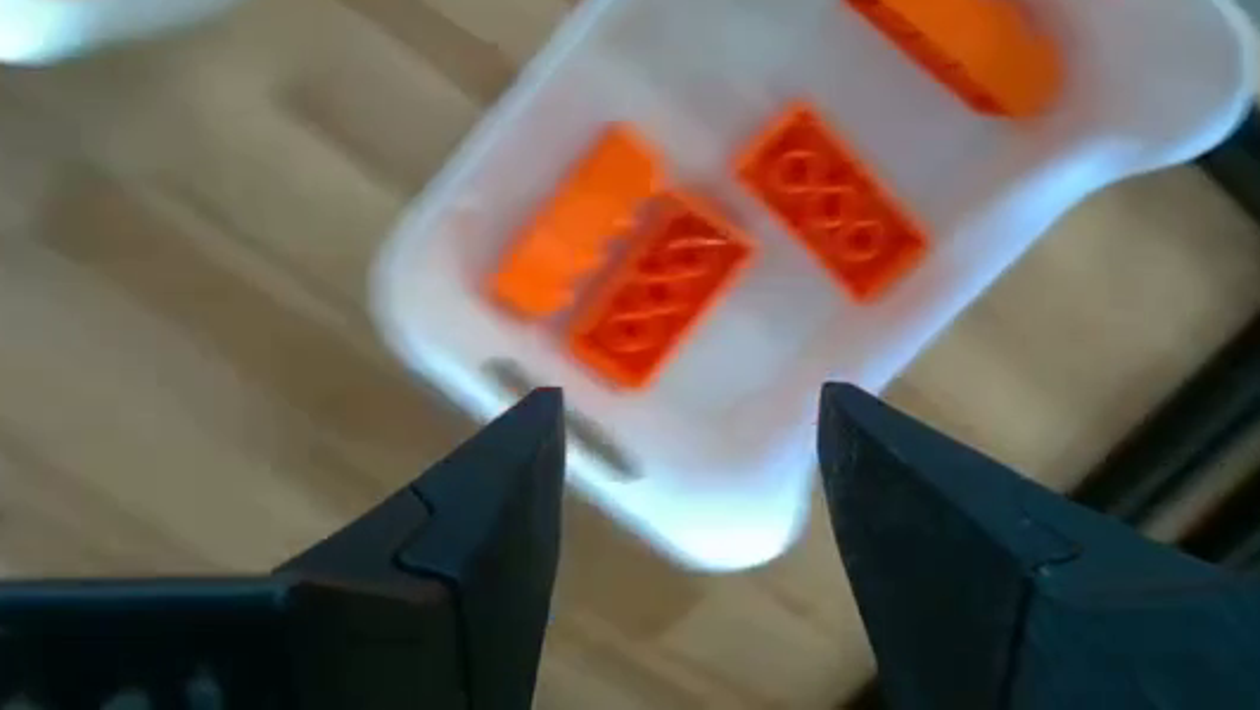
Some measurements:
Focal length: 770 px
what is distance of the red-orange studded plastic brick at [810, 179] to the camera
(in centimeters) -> roughly 24.5 cm
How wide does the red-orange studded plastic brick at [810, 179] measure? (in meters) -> roughly 0.030 m
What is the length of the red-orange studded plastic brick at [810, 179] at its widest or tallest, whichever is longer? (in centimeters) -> roughly 6.7 cm
